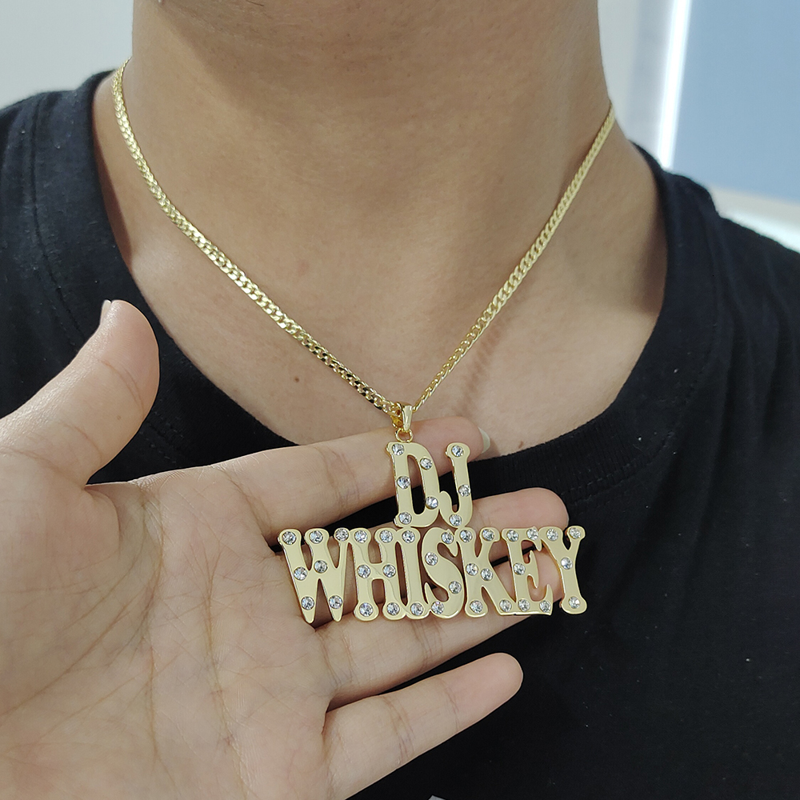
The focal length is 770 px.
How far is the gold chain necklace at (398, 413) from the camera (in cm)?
24.7
